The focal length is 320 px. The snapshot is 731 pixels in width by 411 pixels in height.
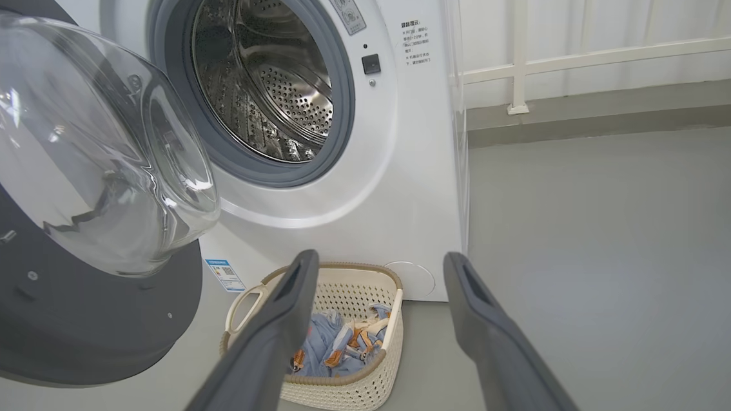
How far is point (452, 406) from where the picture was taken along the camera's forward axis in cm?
46.4

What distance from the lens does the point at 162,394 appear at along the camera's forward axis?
1.949ft

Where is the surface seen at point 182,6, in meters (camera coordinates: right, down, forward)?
(-0.256, -0.278, 0.437)

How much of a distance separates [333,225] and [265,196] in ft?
0.461

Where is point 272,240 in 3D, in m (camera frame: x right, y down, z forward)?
(-0.184, 0.069, 0.628)

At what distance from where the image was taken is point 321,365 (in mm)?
511

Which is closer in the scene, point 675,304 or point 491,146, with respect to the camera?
point 675,304

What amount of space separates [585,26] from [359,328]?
1137 mm

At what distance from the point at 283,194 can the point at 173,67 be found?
0.854ft

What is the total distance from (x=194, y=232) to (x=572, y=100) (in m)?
1.309

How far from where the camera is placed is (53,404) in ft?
2.056

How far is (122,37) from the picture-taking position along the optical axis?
1.530 ft

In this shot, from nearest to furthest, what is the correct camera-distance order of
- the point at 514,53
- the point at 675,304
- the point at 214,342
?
the point at 675,304 < the point at 214,342 < the point at 514,53

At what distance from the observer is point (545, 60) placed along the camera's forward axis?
1044 millimetres

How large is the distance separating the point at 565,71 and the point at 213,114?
1.164 metres

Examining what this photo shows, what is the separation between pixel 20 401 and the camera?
64.7 centimetres

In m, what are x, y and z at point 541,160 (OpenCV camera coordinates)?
(0.561, -0.144, 1.007)

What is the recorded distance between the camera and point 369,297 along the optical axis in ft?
1.956

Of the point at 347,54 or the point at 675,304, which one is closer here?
the point at 347,54

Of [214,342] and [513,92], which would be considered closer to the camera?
[214,342]

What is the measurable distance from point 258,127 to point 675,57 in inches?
52.56

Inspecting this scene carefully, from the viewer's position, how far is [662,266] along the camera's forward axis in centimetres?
57.7

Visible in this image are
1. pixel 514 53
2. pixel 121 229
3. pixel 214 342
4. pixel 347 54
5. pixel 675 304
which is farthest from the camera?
pixel 514 53
